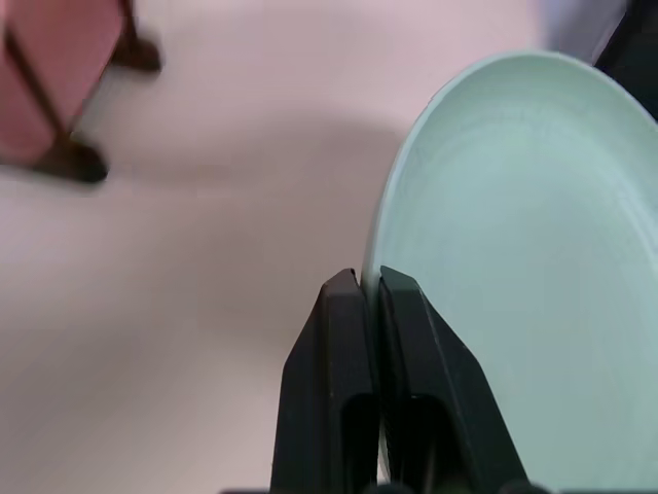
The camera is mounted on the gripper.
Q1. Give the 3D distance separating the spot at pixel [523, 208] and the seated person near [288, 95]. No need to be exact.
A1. No seated person in view, so I can't say.

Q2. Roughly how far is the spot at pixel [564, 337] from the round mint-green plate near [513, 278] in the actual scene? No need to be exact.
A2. 3 centimetres.

